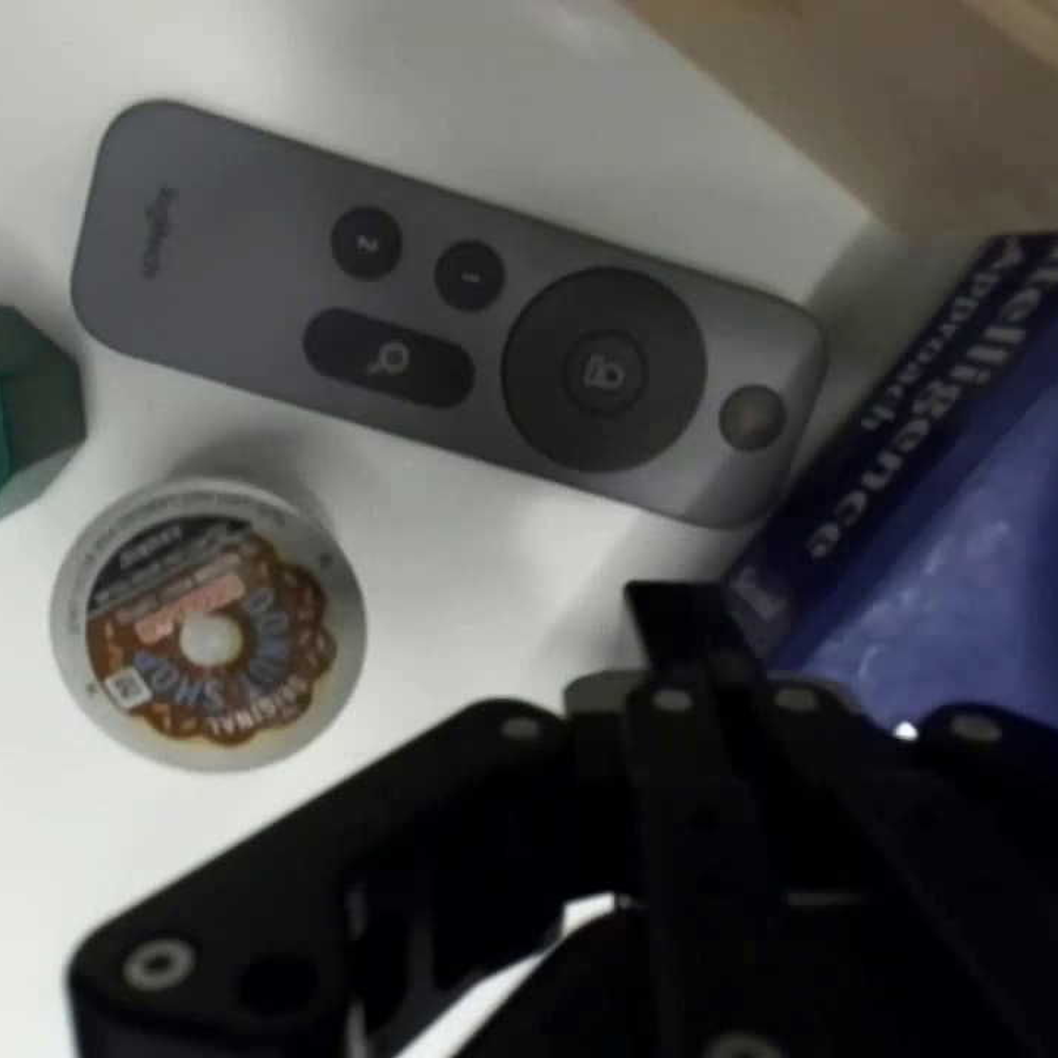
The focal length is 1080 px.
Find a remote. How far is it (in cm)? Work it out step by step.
Position in the image: (288, 274)
Opposite edges: (86, 207), (796, 438)
Apparent span = √((796 - 86)² + (438 - 207)²) = 747 px
Actual span ≈ 14.1 cm
Distance from the camera = focal length × actual span / apparent span = 1080 × 14.1 / 747 = 20.4 cm
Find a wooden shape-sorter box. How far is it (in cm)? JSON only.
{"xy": [1007, 115], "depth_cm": 13.8}
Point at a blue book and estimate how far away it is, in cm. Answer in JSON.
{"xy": [1013, 553], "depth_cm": 17.9}
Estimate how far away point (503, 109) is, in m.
0.199
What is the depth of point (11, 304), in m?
0.204
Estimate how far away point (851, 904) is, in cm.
9.7
